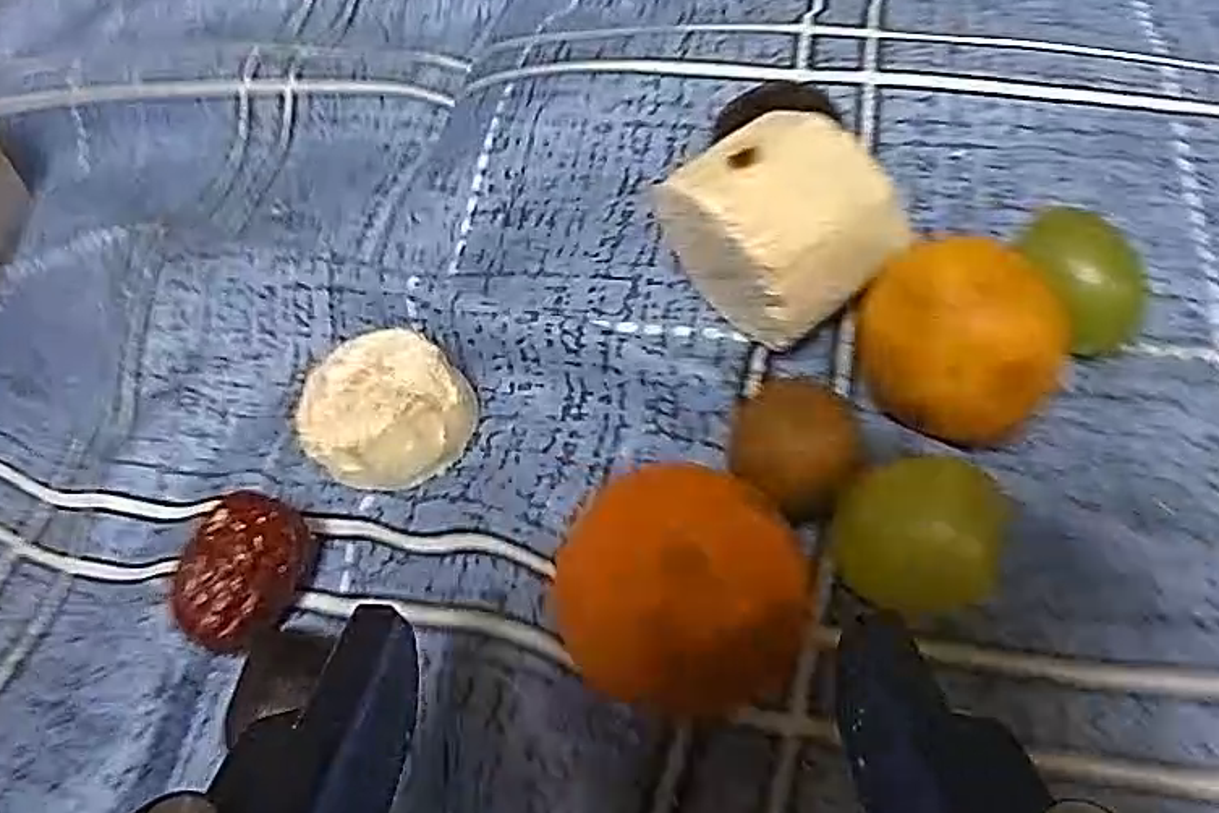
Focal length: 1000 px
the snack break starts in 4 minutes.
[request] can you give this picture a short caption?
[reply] colourful round fruit on blue checked cloth
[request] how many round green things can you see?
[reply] two of them
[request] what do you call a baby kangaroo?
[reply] a joey
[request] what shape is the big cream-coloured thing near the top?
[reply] it's roughly a cube.
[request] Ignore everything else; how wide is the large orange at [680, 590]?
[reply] 3.6 centimeters
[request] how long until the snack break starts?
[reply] it starts in 4 minutes.
